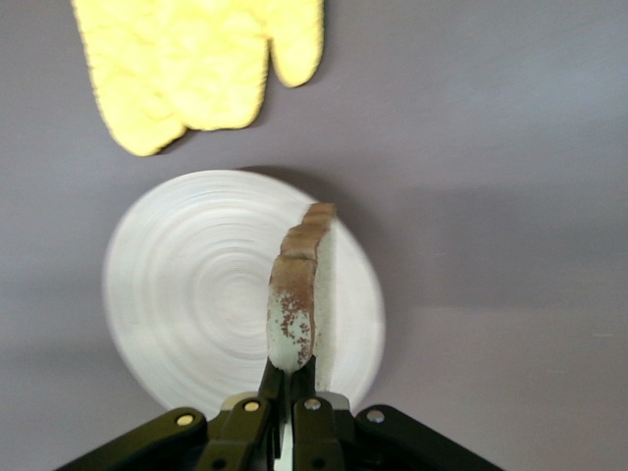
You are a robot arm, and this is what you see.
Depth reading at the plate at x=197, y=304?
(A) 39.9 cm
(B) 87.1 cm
(A) 39.9 cm
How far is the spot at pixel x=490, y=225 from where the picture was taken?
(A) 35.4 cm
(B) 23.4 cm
(A) 35.4 cm
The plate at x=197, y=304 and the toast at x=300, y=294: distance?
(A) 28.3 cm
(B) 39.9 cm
(A) 28.3 cm
